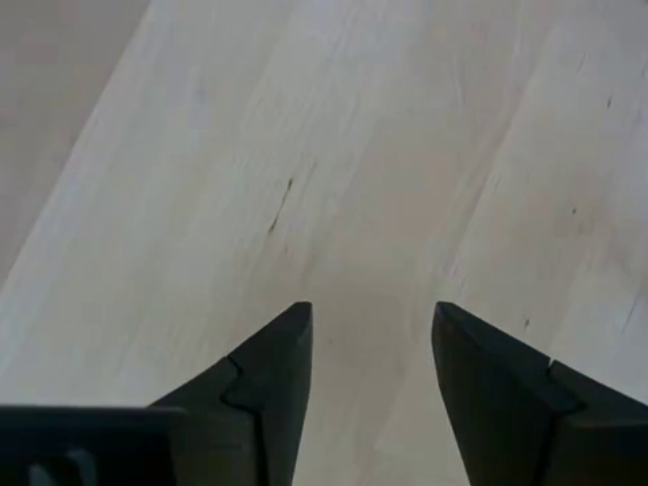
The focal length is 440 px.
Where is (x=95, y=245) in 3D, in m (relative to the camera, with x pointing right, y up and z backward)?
(-0.078, -0.001, -0.149)

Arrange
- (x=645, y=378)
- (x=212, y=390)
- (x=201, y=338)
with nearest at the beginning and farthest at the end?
(x=212, y=390)
(x=201, y=338)
(x=645, y=378)

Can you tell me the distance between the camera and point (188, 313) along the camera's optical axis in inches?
5.95

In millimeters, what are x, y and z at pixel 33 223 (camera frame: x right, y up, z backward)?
(-99, 7, -146)

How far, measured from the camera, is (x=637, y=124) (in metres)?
0.178

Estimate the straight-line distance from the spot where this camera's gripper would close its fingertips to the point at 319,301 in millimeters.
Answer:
49

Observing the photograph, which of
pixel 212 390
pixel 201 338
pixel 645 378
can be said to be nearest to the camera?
pixel 212 390

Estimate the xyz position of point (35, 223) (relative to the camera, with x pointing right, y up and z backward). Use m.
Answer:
(-0.098, 0.007, -0.146)

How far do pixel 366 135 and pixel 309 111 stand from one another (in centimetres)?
2.3

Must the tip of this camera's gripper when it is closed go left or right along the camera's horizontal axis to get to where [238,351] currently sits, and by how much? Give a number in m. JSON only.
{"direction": "left", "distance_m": 0.024}

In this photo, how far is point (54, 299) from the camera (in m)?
0.146

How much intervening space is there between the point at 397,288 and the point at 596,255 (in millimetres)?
82

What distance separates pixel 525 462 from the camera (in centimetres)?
6.7

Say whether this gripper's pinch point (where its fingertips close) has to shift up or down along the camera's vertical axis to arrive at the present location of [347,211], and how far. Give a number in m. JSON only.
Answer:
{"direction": "up", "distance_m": 0.032}

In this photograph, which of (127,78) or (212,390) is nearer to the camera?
(212,390)

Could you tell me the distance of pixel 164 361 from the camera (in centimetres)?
14.9

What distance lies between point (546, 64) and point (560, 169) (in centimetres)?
4.3

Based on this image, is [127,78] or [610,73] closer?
[127,78]

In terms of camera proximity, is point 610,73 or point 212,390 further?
point 610,73

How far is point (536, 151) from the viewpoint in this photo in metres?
0.172

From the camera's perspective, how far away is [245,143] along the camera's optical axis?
15.8cm

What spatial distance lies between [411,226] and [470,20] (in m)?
0.085

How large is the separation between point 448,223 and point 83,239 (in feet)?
0.429

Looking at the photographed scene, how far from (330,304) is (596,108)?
0.437 feet

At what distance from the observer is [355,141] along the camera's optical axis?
16.3 cm

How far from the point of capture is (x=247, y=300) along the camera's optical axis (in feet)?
0.505

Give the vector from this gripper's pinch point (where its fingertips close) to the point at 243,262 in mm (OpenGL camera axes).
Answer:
(-38, 13, -45)
